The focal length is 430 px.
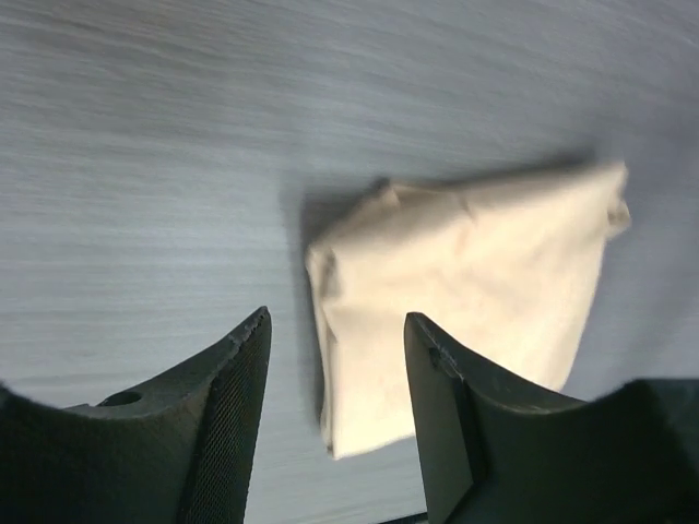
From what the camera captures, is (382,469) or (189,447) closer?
(189,447)

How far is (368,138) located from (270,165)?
0.06 m

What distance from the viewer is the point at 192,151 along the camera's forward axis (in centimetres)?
22.1

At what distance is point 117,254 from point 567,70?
29.7cm

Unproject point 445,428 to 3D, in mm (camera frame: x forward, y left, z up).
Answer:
(88, -19, -34)

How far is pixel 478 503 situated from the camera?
0.07 metres

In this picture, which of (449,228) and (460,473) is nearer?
(460,473)

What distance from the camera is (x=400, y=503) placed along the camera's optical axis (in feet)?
1.52

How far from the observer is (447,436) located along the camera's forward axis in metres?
0.09

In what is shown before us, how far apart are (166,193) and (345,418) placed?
0.19 metres

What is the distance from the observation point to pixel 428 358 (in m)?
0.10

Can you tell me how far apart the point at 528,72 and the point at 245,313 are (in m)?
0.24

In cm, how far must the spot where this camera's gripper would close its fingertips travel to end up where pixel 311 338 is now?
16.4

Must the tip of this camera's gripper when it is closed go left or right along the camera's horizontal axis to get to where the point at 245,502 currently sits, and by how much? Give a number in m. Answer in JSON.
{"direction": "left", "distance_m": 0.023}

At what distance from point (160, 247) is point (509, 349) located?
0.27 meters

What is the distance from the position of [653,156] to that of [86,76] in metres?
0.39

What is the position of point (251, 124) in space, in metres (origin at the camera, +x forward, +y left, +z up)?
(0.225, 0.052, 0.073)

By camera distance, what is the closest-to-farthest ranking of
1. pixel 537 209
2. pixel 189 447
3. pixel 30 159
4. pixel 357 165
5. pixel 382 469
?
pixel 189 447
pixel 30 159
pixel 357 165
pixel 537 209
pixel 382 469

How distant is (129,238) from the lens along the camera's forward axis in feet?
0.76

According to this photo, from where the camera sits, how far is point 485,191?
289mm

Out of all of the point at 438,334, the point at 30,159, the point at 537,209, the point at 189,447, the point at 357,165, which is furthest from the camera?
the point at 537,209

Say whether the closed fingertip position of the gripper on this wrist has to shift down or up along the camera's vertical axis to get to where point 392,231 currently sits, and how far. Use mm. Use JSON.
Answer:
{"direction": "up", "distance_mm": 38}

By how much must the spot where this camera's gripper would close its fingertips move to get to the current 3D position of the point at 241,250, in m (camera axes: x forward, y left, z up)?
(0.108, 0.062, 0.027)

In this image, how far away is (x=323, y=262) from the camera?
24.5 centimetres

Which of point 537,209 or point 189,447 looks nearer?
point 189,447

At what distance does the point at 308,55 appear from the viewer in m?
0.22

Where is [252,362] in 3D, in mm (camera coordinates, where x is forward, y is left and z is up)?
(112, 26, -26)
